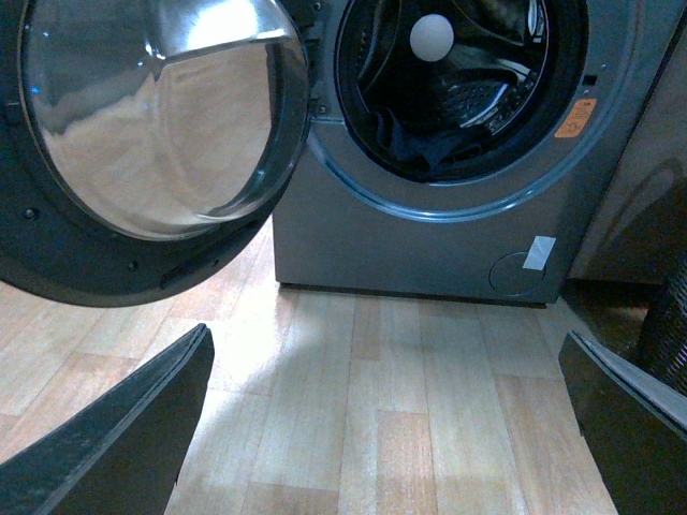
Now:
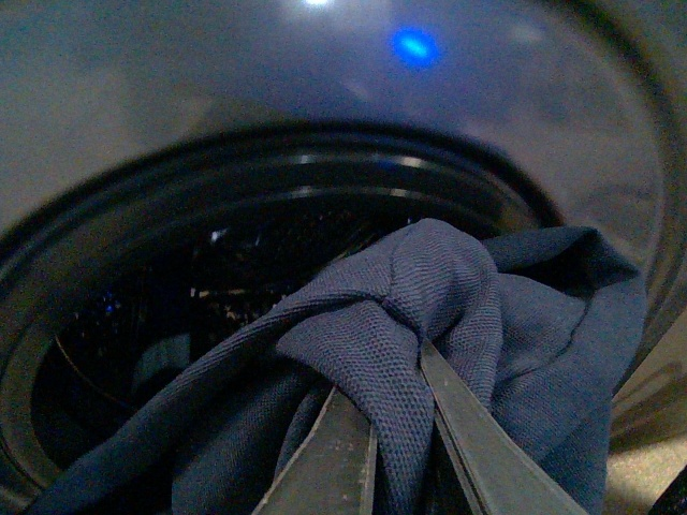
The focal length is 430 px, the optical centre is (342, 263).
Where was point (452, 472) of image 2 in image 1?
on the gripper
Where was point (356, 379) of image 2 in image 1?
on the gripper
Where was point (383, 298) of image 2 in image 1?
moved
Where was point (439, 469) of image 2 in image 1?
on the gripper
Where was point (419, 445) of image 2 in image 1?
on the gripper
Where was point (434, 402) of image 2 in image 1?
on the gripper
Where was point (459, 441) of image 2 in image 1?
on the gripper
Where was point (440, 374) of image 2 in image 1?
on the gripper
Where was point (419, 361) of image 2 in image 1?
on the gripper
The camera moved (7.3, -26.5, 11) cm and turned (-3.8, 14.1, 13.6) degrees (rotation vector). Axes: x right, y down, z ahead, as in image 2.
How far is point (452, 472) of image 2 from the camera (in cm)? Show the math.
In image 1: it moves with the camera, so can't triangulate
Estimated depth ~ 6.3 cm
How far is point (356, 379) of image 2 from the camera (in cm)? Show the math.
In image 1: it moves with the camera, so can't triangulate
Estimated depth ~ 7.2 cm
